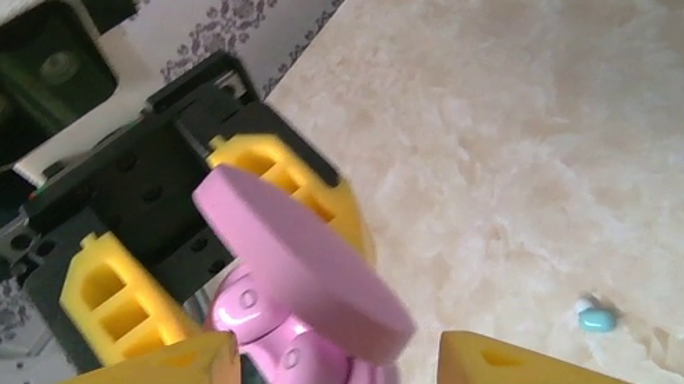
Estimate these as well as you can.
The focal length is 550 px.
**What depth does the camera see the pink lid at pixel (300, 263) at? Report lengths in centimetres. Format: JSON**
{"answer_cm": 9.4}

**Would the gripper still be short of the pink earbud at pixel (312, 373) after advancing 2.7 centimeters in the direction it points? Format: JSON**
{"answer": false}

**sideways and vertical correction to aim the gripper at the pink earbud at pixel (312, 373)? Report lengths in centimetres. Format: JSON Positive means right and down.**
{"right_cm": -0.5, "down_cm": 2.0}

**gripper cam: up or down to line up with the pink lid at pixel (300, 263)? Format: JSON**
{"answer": "up"}

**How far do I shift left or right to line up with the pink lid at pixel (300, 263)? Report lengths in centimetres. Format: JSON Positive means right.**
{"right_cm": -0.7}

